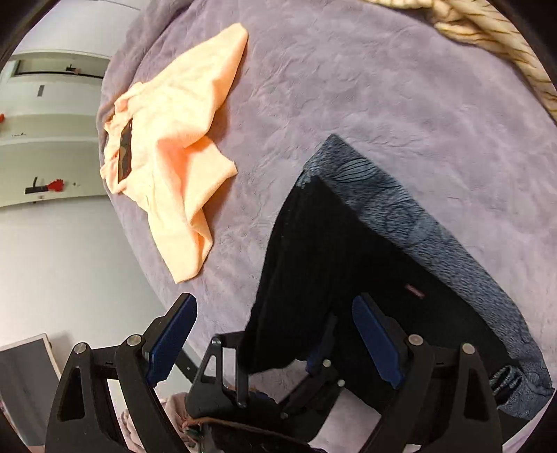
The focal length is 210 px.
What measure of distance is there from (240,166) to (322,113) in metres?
0.109

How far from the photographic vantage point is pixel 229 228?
0.823 feet

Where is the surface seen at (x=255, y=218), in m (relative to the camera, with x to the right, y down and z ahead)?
(-0.023, -0.021, 0.236)

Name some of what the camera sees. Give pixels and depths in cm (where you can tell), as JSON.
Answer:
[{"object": "orange garment", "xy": [173, 139], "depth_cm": 23.9}, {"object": "pants", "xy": [348, 258]}]

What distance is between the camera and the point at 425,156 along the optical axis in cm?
14.1

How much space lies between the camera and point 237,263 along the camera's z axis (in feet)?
0.827

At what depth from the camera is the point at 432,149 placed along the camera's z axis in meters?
0.137

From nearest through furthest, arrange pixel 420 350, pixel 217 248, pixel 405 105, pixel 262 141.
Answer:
pixel 420 350 < pixel 405 105 < pixel 262 141 < pixel 217 248

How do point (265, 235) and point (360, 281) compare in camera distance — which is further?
point (265, 235)

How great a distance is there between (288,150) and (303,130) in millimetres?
25

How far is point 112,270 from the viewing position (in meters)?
1.065

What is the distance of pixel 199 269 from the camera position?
11.05 inches

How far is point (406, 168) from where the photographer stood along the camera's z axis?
150 millimetres

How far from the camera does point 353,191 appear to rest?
175mm

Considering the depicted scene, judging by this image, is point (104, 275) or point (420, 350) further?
point (104, 275)

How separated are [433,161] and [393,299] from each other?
0.126 meters

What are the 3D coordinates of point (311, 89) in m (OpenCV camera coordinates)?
(0.035, -0.146, 0.173)

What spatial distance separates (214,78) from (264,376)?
1.300 feet
